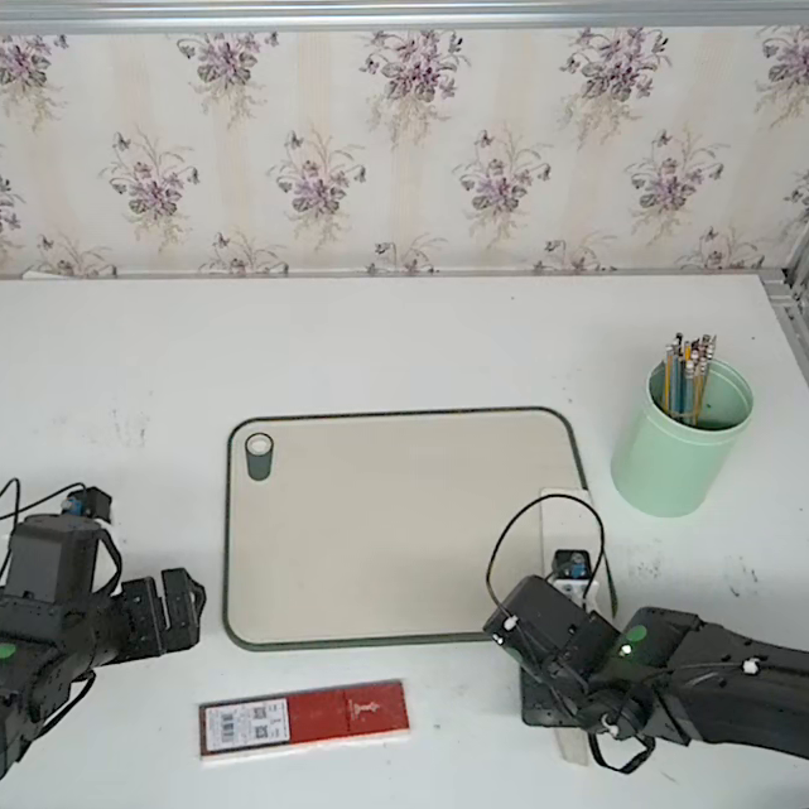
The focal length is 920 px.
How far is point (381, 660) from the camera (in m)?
0.898
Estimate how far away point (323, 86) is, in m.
1.068
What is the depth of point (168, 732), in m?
0.861
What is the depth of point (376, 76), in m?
1.068
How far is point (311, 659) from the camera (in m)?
0.900
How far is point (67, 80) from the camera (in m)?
1.063
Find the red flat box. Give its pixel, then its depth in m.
(327, 718), 0.848 m
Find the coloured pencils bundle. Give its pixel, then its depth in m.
(687, 360), 0.907 m
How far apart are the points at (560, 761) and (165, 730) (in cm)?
36.4
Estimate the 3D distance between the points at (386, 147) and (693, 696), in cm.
75.1
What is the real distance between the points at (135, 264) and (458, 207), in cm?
43.9
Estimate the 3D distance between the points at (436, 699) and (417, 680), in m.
0.025
